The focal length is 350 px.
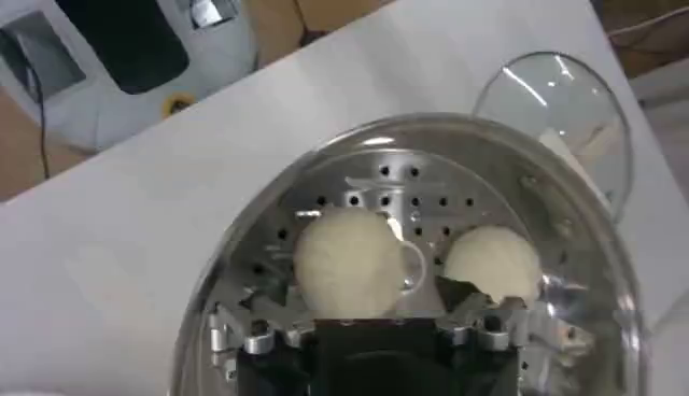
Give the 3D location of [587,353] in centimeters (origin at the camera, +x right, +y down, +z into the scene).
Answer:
(18.0, 11.2, 25.9)

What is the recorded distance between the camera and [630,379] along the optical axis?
0.232m

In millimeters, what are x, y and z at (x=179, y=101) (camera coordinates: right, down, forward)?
(-399, -241, 830)

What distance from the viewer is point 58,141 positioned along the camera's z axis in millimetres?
792

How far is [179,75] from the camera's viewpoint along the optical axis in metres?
0.813

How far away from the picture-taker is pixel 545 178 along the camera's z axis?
0.763 feet

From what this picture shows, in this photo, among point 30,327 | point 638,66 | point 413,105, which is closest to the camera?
point 30,327

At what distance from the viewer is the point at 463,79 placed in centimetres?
46.7

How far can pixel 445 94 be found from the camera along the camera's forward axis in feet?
1.501

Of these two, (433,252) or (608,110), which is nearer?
(433,252)

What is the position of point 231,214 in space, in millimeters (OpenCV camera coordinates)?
(-122, 12, 373)

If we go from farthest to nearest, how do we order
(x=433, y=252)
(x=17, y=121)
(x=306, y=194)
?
(x=17, y=121), (x=433, y=252), (x=306, y=194)

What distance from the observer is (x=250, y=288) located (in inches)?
9.03

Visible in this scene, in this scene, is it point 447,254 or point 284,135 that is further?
point 284,135

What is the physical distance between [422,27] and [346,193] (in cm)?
31.6

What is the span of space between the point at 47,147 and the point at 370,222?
1.057 meters

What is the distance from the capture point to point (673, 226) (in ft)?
1.816

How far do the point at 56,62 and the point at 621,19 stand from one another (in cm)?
154.7

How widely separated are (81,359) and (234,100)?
29.4 cm

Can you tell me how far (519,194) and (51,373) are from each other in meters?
0.441

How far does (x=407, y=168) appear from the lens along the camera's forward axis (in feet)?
0.877

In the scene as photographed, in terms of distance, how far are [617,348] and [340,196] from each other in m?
0.219

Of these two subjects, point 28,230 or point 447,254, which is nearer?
point 447,254
